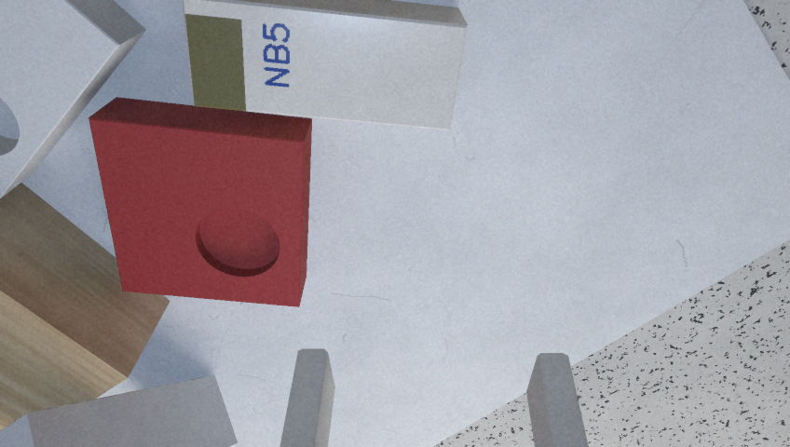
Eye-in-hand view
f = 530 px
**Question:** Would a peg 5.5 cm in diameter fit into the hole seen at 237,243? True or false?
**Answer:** false

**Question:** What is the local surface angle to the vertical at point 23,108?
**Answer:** about 90 degrees

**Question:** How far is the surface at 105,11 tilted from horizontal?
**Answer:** about 90 degrees

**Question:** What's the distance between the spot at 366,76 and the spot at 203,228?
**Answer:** about 9.6 cm

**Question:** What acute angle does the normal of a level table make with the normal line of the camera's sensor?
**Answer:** about 32 degrees

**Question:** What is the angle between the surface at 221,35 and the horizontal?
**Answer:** about 0 degrees

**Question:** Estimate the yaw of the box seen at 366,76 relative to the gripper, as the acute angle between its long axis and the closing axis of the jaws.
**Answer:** about 7 degrees

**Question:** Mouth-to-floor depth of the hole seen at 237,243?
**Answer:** about 0.5 cm

